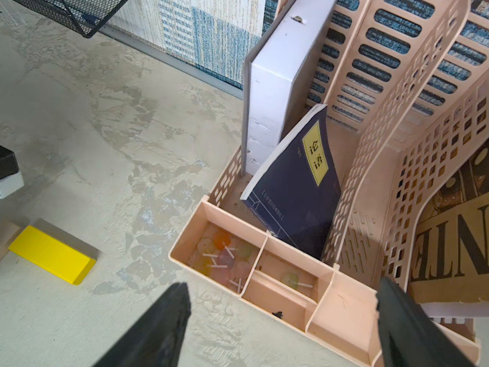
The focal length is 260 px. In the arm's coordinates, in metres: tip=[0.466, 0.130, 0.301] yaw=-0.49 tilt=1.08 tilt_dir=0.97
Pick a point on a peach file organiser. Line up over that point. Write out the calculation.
Peach file organiser: pixel (442, 48)
Going straight down, the gripper lands at: (239, 335)
Gap right in the image ≈ 0.156 m
Gap up in the image ≈ 0.210 m
Image right, in the arm's axes = (cos(yaw), sin(yaw)) = (cos(-0.49), sin(-0.49)) = (0.882, -0.471)
Image up, in the arm's axes = (-sin(yaw), cos(yaw)) = (0.471, 0.882)
Move = gap right × image right + gap up × image up = 0.156 × (0.882, -0.471) + 0.210 × (0.471, 0.882) = (0.237, 0.112) m
New position = tip + move = (0.466, 0.130) + (0.237, 0.112) = (0.703, 0.242) m
Distance to move = √(0.237² + 0.112²) = 0.262 m
Already lined up (within 0.02 m)? 0.262 ≥ 0.02, so no
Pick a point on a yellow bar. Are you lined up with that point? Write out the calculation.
Yellow bar: pixel (35, 246)
Going straight down, the gripper lands at: (239, 335)
Gap right in the image ≈ -0.254 m
Gap up in the image ≈ 0.080 m
Image right, in the arm's axes = (cos(yaw), sin(yaw)) = (cos(-0.49), sin(-0.49)) = (0.882, -0.471)
Image up, in the arm's axes = (-sin(yaw), cos(yaw)) = (0.471, 0.882)
Move = gap right × image right + gap up × image up = -0.254 × (0.882, -0.471) + 0.080 × (0.471, 0.882) = (-0.186, 0.190) m
New position = tip + move = (0.466, 0.130) + (-0.186, 0.190) = (0.280, 0.320) m
Distance to move = √((-0.186)² + 0.190²) = 0.266 m
Lined up (within 0.02 m)? 0.266 ≥ 0.02, so no
